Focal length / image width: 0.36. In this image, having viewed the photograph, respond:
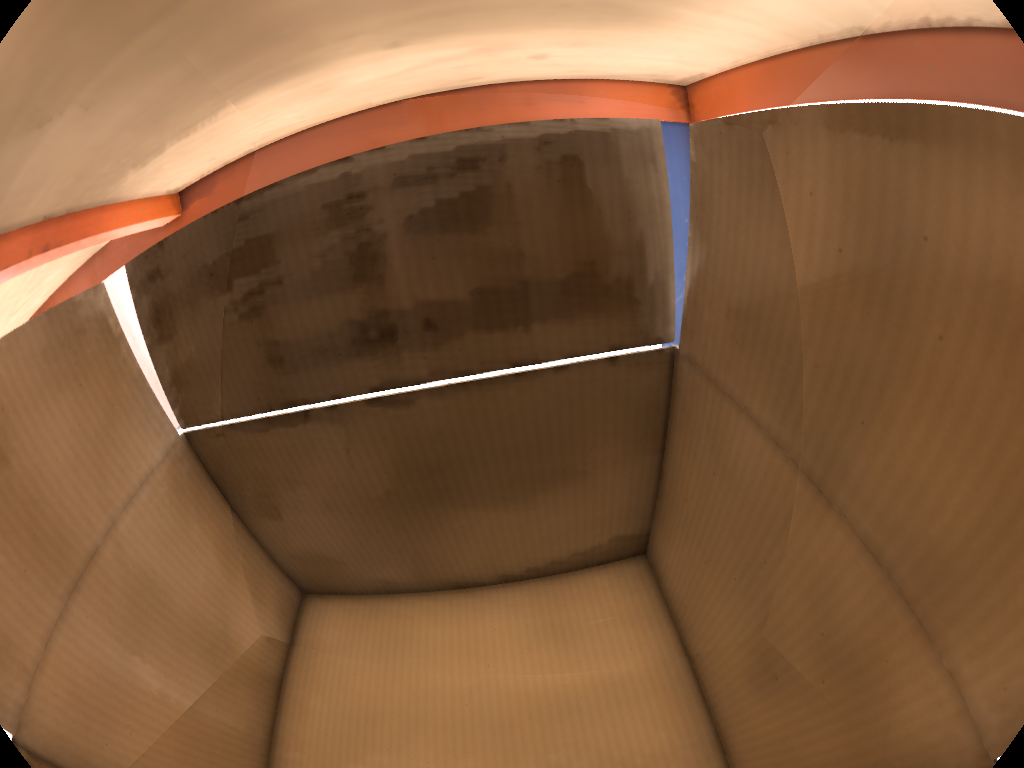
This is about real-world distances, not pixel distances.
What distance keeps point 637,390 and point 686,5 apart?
0.221 metres

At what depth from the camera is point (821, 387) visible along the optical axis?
10.3cm

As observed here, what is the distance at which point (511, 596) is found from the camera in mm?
311

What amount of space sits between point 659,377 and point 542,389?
0.257 feet

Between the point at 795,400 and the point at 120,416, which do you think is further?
the point at 120,416

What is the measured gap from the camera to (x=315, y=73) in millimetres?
117

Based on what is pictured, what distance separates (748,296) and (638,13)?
14.1cm

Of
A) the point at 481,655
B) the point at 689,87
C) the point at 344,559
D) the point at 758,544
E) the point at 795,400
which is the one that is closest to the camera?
the point at 795,400

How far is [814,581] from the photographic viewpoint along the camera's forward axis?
10.1cm

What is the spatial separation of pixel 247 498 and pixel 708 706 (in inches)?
16.09

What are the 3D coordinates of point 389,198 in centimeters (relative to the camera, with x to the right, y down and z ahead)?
(-6.4, -9.6, 16.9)

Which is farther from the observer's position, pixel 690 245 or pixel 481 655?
pixel 481 655

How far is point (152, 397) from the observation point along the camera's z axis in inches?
7.28

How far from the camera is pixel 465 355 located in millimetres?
209

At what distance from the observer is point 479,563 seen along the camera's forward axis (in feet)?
1.001

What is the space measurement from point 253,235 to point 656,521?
0.367m

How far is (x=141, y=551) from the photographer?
0.457 feet

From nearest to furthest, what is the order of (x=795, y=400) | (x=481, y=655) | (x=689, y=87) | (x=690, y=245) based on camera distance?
(x=795, y=400) < (x=690, y=245) < (x=689, y=87) < (x=481, y=655)

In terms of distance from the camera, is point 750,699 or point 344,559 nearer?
point 750,699

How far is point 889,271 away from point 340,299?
0.242 m

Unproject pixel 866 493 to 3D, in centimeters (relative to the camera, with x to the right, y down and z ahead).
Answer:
(11.8, 3.7, 7.9)

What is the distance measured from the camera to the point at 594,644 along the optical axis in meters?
0.256

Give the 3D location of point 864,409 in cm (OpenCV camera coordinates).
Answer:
(11.5, 0.8, 8.2)
